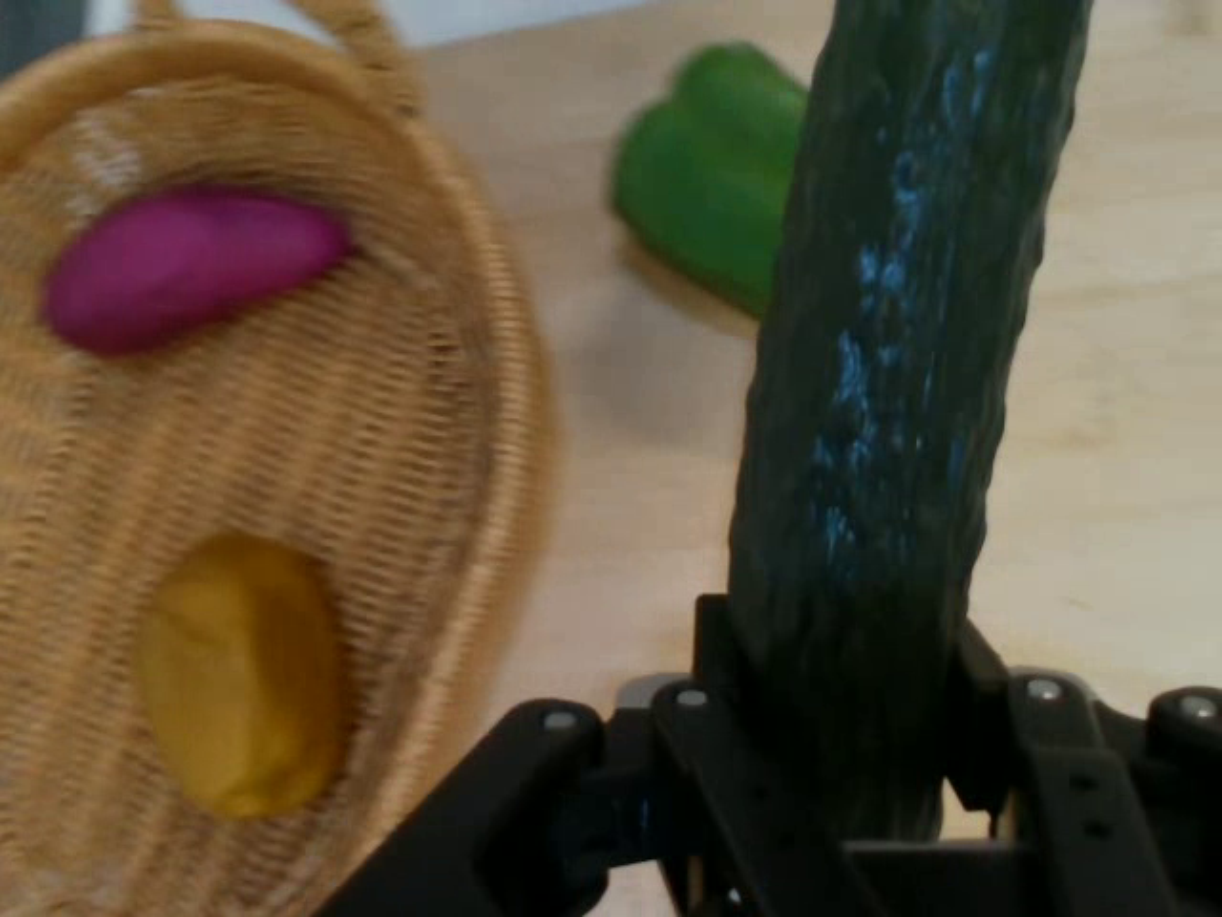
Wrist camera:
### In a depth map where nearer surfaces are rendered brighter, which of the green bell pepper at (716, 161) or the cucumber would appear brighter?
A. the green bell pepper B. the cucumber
B.

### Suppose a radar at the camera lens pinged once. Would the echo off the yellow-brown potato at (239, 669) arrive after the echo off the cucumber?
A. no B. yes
B.

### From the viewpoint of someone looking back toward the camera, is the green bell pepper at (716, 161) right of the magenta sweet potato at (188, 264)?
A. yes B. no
B.

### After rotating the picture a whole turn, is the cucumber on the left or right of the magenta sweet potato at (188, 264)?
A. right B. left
A.

